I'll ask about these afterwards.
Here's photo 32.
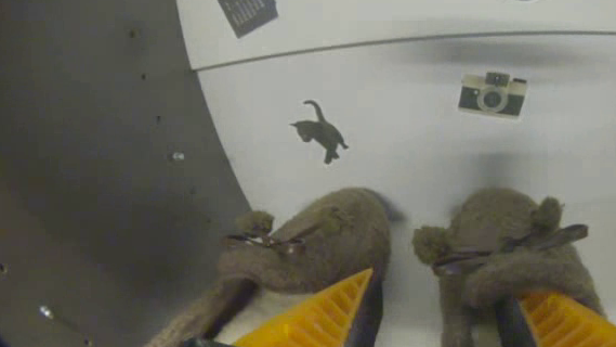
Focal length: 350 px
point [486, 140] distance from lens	20.4 centimetres
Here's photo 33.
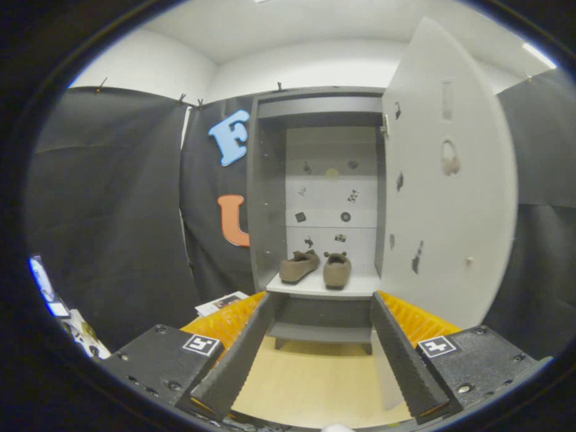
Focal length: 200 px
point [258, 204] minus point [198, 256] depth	-54.9 centimetres
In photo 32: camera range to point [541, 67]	16.2 centimetres
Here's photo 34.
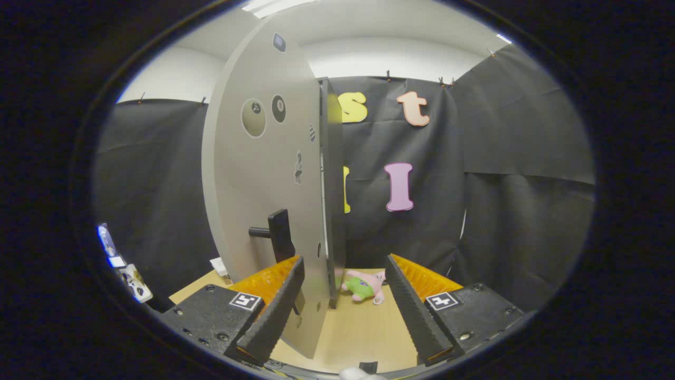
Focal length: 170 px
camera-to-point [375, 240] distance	104.0 centimetres
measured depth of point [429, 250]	98.3 centimetres
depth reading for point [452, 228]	91.6 centimetres
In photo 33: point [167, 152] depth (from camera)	98.3 centimetres
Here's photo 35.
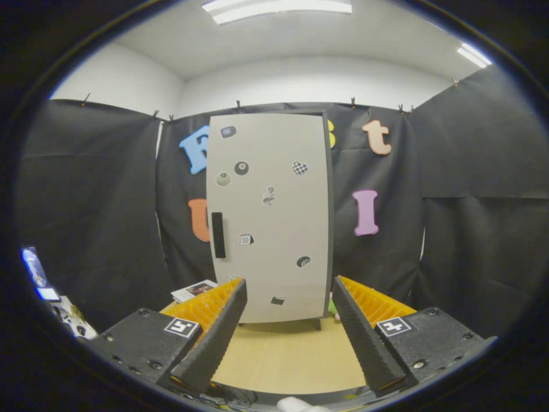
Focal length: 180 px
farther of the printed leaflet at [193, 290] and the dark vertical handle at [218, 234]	The printed leaflet
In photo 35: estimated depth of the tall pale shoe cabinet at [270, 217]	53.2 centimetres
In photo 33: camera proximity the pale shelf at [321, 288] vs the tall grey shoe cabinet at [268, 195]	The pale shelf
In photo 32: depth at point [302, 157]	26.1 centimetres
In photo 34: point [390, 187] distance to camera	98.4 centimetres
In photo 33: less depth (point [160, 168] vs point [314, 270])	Point [314, 270]
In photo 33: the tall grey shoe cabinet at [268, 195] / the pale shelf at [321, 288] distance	35.8 centimetres
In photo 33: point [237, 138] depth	107.1 centimetres
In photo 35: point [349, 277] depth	109.4 centimetres
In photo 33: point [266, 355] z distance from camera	57.9 centimetres
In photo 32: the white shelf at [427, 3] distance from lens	16.3 centimetres
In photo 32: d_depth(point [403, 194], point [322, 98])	3.4 centimetres
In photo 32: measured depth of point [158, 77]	21.2 centimetres
